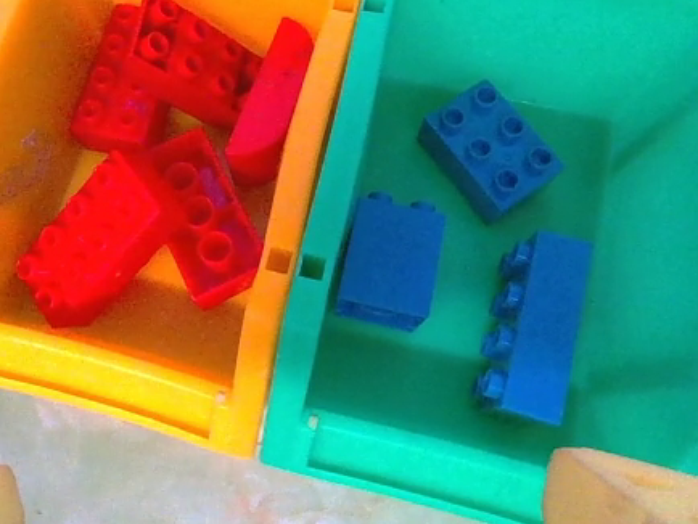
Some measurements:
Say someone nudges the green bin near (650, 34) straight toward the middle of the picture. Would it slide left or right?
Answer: left
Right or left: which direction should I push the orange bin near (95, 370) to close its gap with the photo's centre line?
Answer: right
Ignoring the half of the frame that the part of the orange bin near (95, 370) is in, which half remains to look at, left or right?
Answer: right
